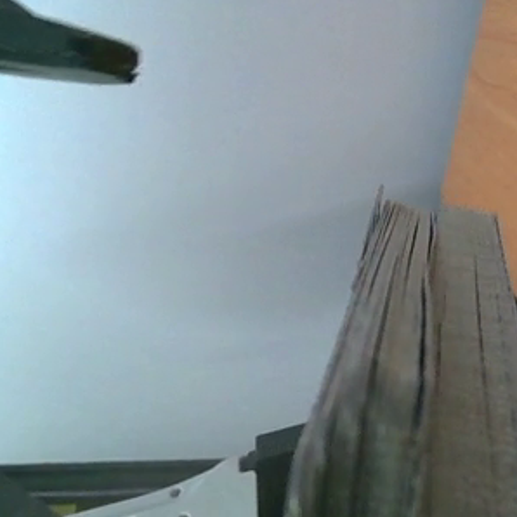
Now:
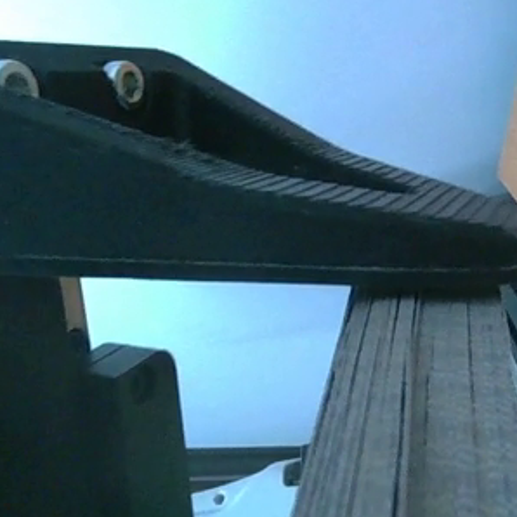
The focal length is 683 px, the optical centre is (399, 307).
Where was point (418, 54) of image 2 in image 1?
[367, 81]
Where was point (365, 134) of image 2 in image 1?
[315, 155]
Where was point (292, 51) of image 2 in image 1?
[246, 74]
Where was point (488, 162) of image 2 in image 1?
[432, 184]
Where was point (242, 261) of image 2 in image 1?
moved
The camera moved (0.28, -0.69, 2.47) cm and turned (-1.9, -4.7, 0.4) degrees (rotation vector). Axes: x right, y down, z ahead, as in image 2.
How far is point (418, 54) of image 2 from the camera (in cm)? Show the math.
In image 1: (367, 81)
Lens distortion: small
Corrected for the turn = (367, 81) rotated by (1.9, 4.7, -0.4) degrees = (421, 56)
Parallax in x = 421 - 418 = 3 px, too small to triangulate
Estimated depth ≈ 50.0 cm
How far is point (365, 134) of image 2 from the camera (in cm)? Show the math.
In image 1: (315, 155)
Lens distortion: small
Corrected for the turn = (315, 155) rotated by (1.9, 4.7, -0.4) degrees = (370, 133)
Parallax in x = 370 - 365 = 5 px, too small to triangulate
Estimated depth ≈ 52.6 cm
